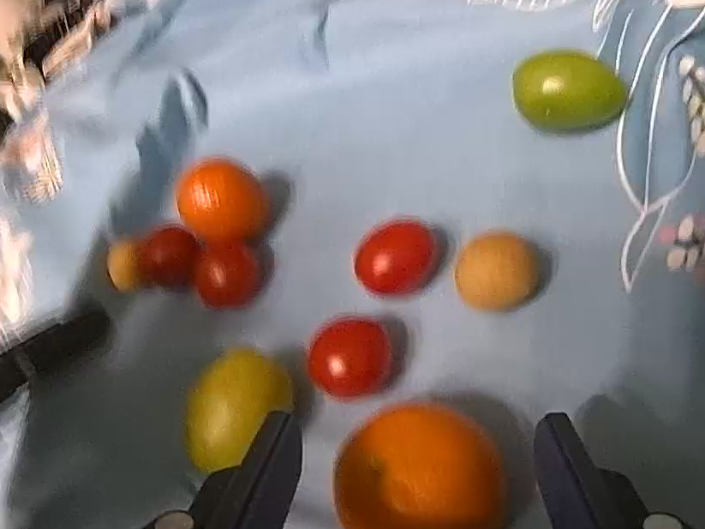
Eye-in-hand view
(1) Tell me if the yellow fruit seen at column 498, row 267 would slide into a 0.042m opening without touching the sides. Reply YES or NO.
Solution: YES
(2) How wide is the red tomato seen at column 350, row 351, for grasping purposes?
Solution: 0.027m
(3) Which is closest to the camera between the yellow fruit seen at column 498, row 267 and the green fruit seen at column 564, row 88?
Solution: The yellow fruit
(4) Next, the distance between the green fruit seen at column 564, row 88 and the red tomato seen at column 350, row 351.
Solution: 0.123m
